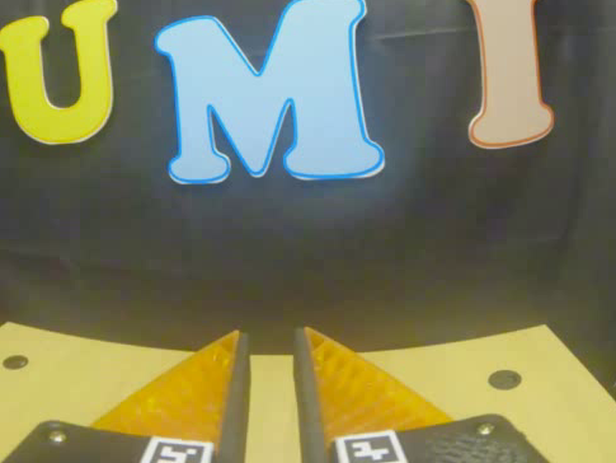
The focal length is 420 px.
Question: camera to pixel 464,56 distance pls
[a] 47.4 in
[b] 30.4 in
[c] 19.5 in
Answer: [c] 19.5 in

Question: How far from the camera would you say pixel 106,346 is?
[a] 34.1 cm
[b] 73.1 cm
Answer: [b] 73.1 cm

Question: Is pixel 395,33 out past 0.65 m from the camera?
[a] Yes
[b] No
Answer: [b] No

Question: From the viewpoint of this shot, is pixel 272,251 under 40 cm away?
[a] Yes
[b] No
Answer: [b] No

